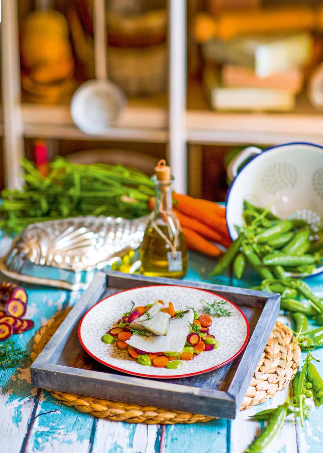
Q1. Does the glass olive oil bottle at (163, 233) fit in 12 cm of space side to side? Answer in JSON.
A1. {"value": true}

